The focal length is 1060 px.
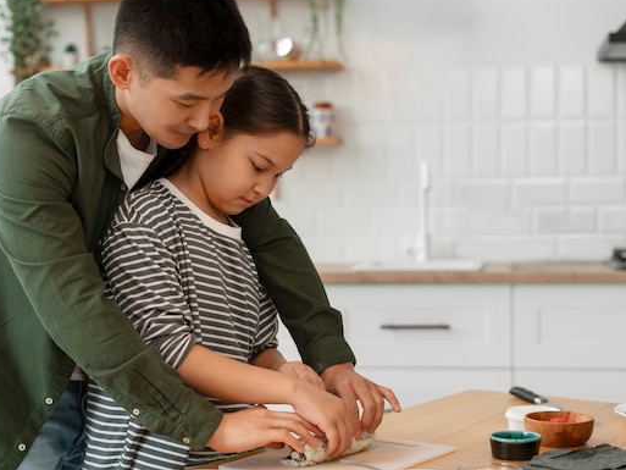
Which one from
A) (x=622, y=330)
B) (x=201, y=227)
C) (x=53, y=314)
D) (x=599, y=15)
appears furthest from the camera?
(x=599, y=15)

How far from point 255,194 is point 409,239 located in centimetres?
244

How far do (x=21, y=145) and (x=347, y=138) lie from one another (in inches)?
109

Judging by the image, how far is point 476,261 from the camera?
3.99 meters

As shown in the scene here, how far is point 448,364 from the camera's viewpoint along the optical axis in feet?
11.6

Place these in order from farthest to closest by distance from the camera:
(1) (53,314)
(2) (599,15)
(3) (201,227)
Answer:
(2) (599,15) > (3) (201,227) > (1) (53,314)

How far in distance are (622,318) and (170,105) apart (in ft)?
7.33

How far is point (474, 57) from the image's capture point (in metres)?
4.17

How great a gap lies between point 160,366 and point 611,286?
228 centimetres

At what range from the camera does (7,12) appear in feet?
14.6

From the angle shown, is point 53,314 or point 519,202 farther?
point 519,202

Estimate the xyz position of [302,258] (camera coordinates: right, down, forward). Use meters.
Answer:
(-0.02, 0.04, 2.03)

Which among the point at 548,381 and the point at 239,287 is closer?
the point at 239,287

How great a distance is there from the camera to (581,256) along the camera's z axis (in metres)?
4.11

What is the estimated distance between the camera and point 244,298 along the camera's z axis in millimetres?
1832

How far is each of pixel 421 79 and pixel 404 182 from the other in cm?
41

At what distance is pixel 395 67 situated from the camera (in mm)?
4232

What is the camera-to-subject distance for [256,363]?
1.90m

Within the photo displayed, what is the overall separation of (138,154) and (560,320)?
2.08 metres

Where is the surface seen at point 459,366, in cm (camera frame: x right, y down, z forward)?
(49, 44, 354)

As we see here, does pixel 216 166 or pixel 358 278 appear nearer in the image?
pixel 216 166

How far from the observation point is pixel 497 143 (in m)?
4.15

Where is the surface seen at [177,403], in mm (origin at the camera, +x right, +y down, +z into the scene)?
(-194, 241, 1518)
